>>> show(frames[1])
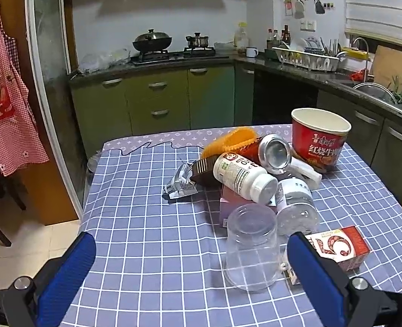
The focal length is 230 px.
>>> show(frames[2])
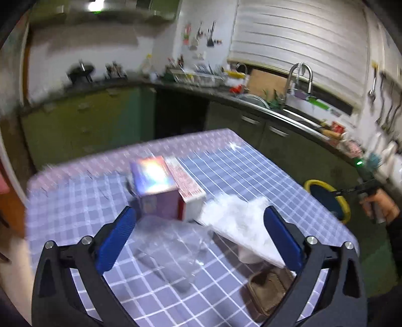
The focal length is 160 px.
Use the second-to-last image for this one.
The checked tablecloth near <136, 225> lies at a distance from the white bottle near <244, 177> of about 18.1 centimetres.
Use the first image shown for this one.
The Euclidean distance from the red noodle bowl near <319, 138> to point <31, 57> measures 112.7 centimetres.
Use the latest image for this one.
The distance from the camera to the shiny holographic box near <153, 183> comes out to 19.3 centimetres.
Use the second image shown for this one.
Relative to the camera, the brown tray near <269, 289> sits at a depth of 14.8 centimetres.
